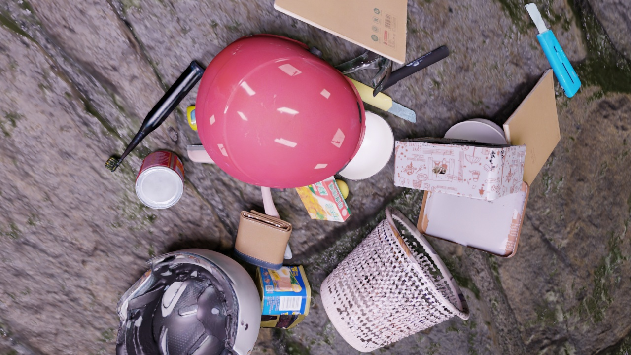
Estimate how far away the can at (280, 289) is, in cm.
79.9
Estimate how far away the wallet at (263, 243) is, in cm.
75.7
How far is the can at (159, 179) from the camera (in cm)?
68.1
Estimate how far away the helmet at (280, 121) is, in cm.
59.1
